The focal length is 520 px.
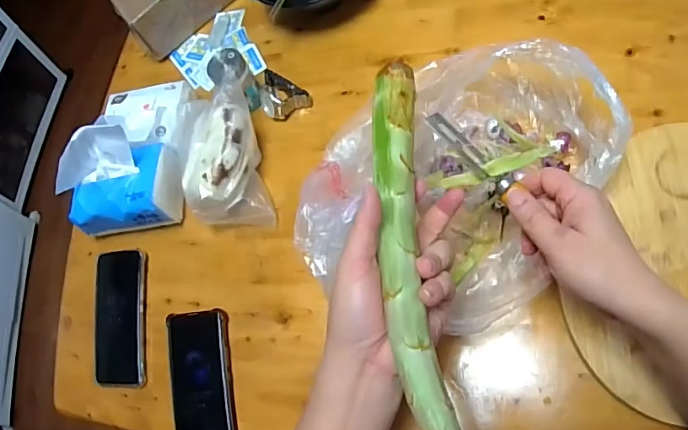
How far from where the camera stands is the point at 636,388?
406 mm

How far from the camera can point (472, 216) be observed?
51.7 centimetres

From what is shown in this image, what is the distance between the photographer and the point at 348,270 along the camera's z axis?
0.351 meters

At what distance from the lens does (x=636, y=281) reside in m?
0.314

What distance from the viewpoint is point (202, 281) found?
58.4 cm

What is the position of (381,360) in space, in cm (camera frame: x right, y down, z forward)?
(2.4, 10.1, 35.2)

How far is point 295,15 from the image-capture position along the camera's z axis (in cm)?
68.7

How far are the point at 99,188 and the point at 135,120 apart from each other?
10.5 cm

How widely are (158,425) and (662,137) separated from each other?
2.129 feet

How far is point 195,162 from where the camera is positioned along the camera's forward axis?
571mm

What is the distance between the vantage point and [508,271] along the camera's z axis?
470mm

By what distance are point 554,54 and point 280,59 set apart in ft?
1.192

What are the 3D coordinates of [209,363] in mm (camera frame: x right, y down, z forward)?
(-149, 159, 534)

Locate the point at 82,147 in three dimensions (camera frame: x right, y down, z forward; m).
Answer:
(-0.309, -0.072, 0.549)

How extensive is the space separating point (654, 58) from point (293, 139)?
1.495 ft

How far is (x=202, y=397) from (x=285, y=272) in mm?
166

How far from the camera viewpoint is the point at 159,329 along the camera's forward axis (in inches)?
22.88

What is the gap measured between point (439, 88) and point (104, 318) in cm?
48.5
